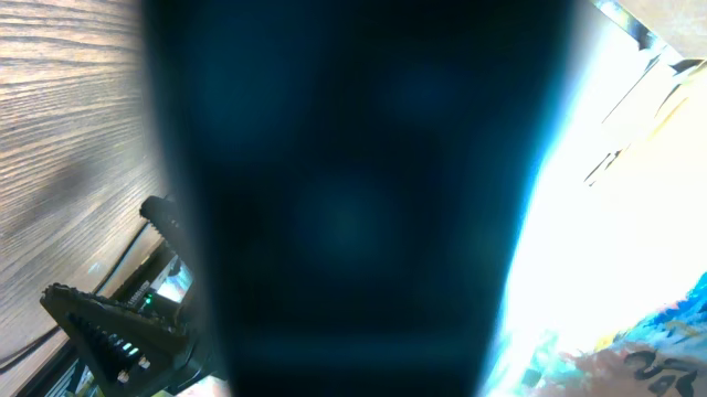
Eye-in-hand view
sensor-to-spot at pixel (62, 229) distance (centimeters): 23.6
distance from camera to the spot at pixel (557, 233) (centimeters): 105.3
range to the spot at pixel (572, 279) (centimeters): 109.2
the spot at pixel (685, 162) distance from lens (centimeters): 90.9
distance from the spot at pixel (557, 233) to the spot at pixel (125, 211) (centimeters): 108.9
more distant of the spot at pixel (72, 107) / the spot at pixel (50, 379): spot at pixel (50, 379)
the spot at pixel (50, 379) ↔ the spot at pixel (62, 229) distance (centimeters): 20.9
